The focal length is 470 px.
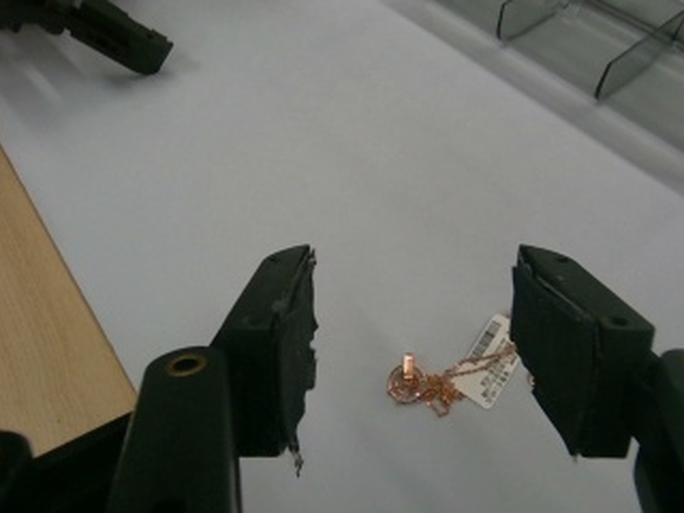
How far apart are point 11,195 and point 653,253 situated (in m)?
0.285

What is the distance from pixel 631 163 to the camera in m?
0.190

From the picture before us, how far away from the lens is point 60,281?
0.209 m

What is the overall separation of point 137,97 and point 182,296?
12.0 cm

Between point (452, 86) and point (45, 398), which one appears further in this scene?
point (452, 86)

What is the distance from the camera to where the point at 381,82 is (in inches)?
9.05

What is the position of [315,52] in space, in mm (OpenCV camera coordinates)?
(-14, -108, 247)

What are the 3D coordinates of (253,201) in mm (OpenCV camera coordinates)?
(-37, -23, 200)

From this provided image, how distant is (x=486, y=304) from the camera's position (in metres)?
0.165

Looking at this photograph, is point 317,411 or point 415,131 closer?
point 317,411

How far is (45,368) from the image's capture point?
0.190 meters

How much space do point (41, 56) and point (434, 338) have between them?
0.855 feet

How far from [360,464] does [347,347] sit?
0.038 m

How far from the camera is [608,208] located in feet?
0.591

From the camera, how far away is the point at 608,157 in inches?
7.61

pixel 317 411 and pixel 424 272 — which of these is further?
pixel 424 272

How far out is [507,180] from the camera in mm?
192

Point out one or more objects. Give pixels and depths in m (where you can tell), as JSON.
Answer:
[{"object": "white mat", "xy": [351, 161], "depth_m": 0.206}, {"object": "clear compartment box", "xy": [661, 65]}, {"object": "white barcode tag", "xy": [490, 379], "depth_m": 0.150}, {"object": "rose-gold necklace", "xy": [426, 383]}]
